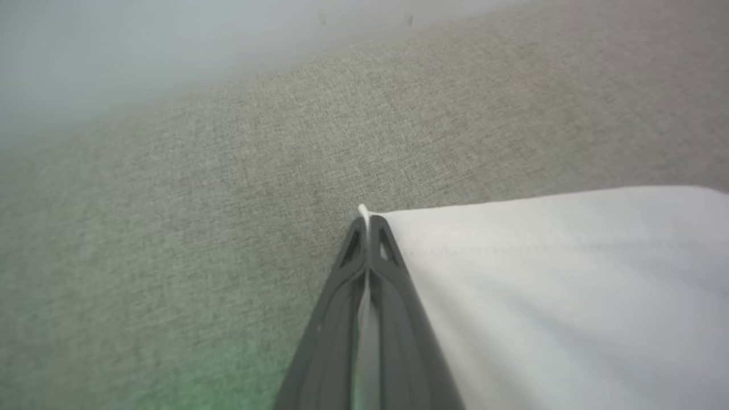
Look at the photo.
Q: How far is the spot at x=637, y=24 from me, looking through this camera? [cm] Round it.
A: Around 13 cm.
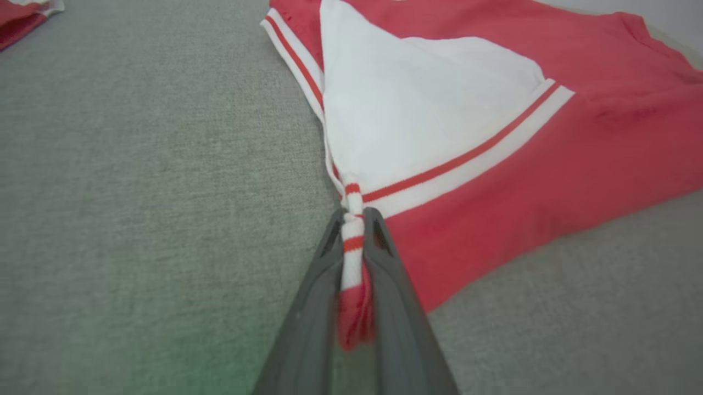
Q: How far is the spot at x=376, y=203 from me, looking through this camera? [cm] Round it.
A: Around 11 cm.
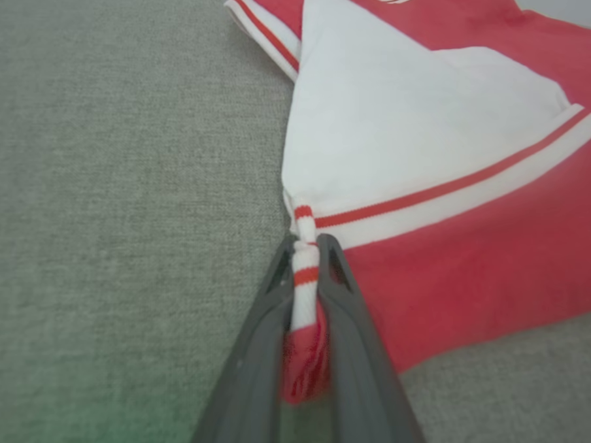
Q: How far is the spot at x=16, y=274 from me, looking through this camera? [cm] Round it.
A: Around 9 cm.
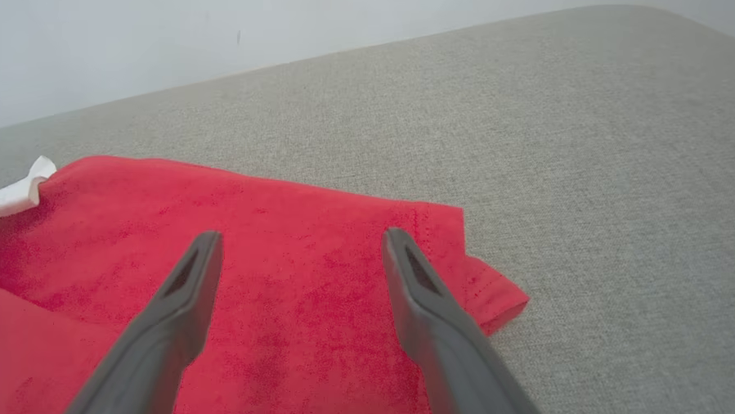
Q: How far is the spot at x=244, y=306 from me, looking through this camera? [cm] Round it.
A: Around 17 cm.
